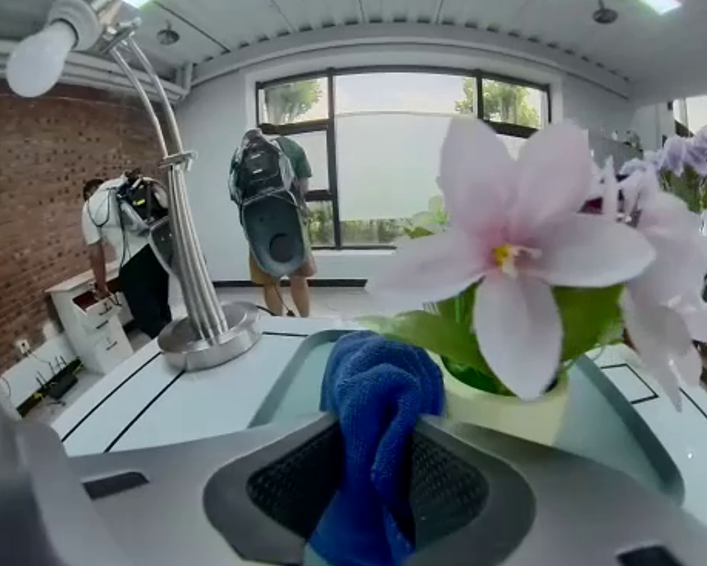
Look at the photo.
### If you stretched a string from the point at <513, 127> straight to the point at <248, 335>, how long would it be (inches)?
134 in

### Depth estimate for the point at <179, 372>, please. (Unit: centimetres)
25 cm, roughly.

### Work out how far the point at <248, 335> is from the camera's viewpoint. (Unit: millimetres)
Approximately 289 mm.

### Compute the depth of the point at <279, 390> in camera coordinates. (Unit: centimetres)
I'd say 20 cm.

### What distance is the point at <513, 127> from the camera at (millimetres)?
I'd estimate 2185 mm.

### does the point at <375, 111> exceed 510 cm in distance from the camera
no

